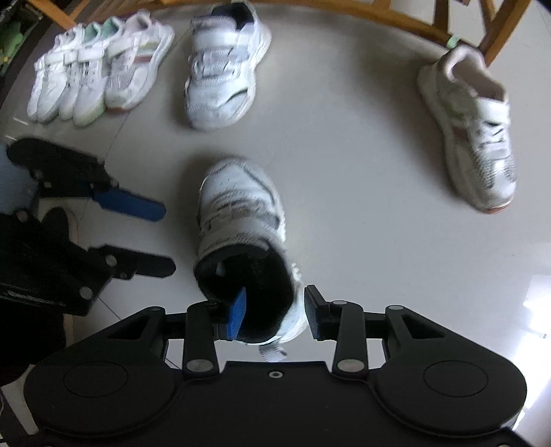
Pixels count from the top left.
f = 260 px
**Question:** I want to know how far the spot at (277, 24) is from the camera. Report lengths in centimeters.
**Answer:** Depth: 25.5 cm.

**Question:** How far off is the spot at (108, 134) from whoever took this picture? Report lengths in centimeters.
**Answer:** The camera is 30.1 cm from the spot at (108, 134).

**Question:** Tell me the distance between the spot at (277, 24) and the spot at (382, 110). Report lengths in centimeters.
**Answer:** Around 18.6 cm, point to point.

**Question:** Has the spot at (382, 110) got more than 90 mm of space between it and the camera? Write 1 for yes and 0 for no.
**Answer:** 1

